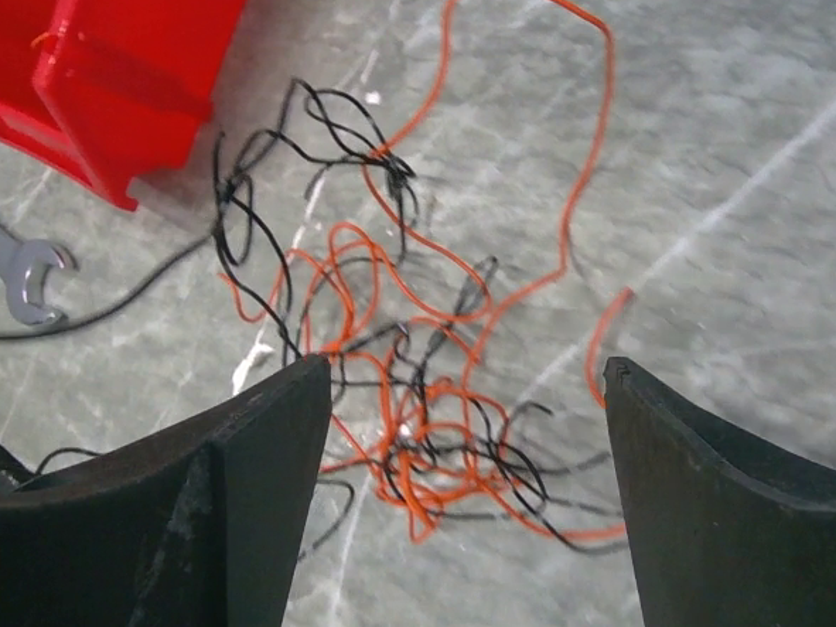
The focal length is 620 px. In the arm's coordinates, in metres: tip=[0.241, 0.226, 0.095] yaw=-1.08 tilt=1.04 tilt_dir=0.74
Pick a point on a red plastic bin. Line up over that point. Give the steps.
Red plastic bin: pixel (70, 44)
Spot straight below the gripper: (564, 368)
Gap right in the picture ≈ -0.167 m
Gap up in the picture ≈ 0.122 m
Picture right, in the arm's axes = (cos(yaw), sin(yaw)) = (cos(-1.08), sin(-1.08)) = (0.471, -0.882)
Picture up, in the arm's axes = (-sin(yaw), cos(yaw)) = (0.882, 0.471)
Move = gap right × picture right + gap up × picture up = -0.167 × (0.471, -0.882) + 0.122 × (0.882, 0.471) = (0.029, 0.205) m
Target = tip + move = (0.241, 0.226) + (0.029, 0.205) = (0.270, 0.431) m
Distance to move = √(0.029² + 0.205²) = 0.207 m
Lined up before the move (within 0.02 m)? 0.207 ≥ 0.02, so no
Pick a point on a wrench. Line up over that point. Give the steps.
Wrench: pixel (20, 259)
Spot straight below the gripper: (564, 368)
Gap right in the picture ≈ -0.310 m
Gap up in the picture ≈ 0.059 m
Picture right, in the arm's axes = (cos(yaw), sin(yaw)) = (cos(-1.08), sin(-1.08)) = (0.471, -0.882)
Picture up, in the arm's axes = (-sin(yaw), cos(yaw)) = (0.882, 0.471)
Move = gap right × picture right + gap up × picture up = -0.310 × (0.471, -0.882) + 0.059 × (0.882, 0.471) = (-0.094, 0.301) m
Target = tip + move = (0.241, 0.226) + (-0.094, 0.301) = (0.147, 0.527) m
Distance to move = √((-0.094)² + 0.301²) = 0.315 m
Lined up before the move (within 0.02 m)? 0.315 ≥ 0.02, so no
